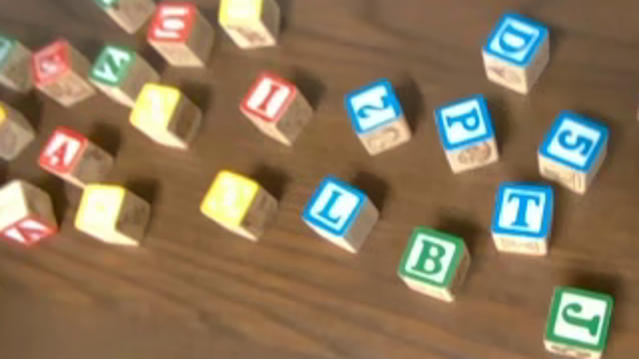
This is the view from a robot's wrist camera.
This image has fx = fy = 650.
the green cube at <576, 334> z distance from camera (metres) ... 0.330
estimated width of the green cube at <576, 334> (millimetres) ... 31
